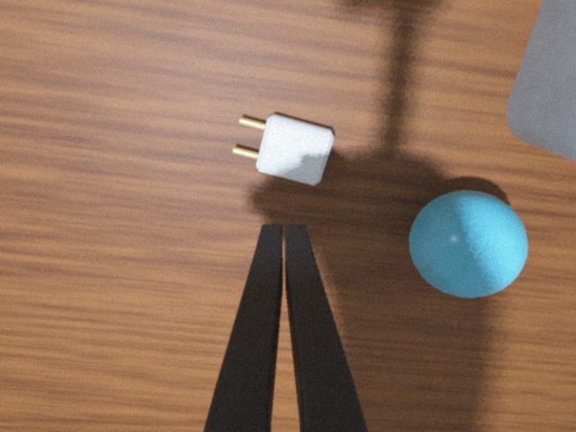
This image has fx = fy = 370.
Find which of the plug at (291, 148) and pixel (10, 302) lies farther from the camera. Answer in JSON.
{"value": "pixel (10, 302)"}

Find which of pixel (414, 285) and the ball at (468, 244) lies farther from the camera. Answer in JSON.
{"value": "pixel (414, 285)"}

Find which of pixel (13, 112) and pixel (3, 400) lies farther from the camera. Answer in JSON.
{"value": "pixel (3, 400)"}

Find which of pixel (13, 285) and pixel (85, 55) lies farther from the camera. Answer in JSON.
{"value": "pixel (13, 285)"}

